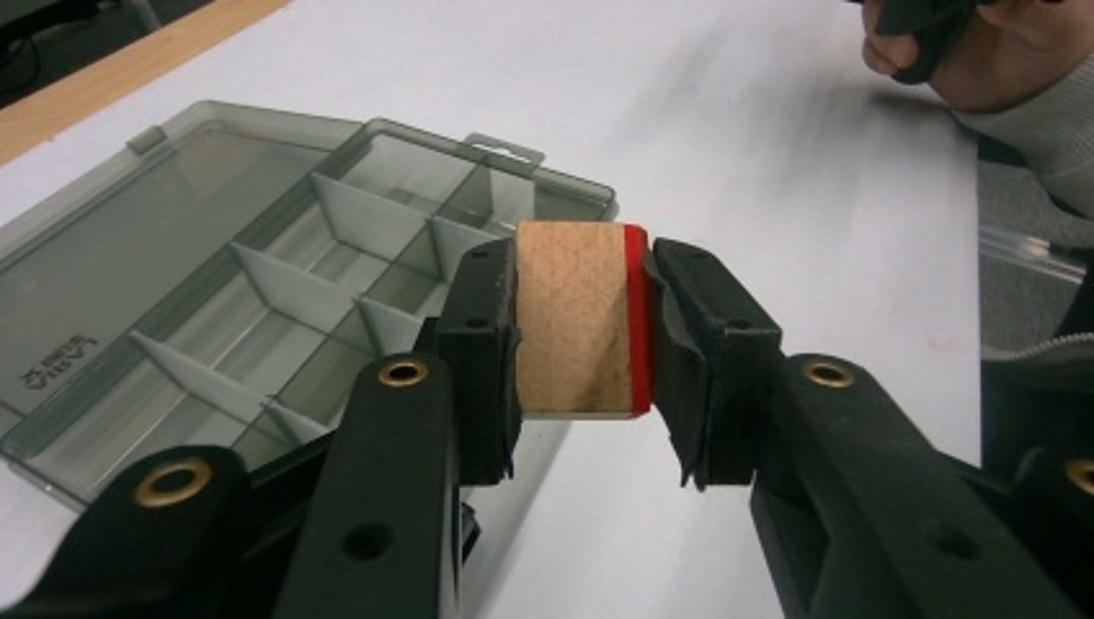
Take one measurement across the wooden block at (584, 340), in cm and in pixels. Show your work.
Actual size ≈ 3.3 cm
Edges: (584, 223), (584, 416)
Apparent size = 416 − 223 = 193 px
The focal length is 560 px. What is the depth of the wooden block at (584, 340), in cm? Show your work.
Depth = focal length × actual size ÷ apparent size = 560 × 3.3 ÷ 193 = 9.6 cm
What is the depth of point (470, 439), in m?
0.08
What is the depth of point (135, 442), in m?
0.21
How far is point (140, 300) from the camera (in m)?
0.25
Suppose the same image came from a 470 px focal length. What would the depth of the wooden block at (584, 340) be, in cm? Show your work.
Depth = focal length × actual size ÷ apparent size = 470 × 3.3 ÷ 193 = 8.0 cm
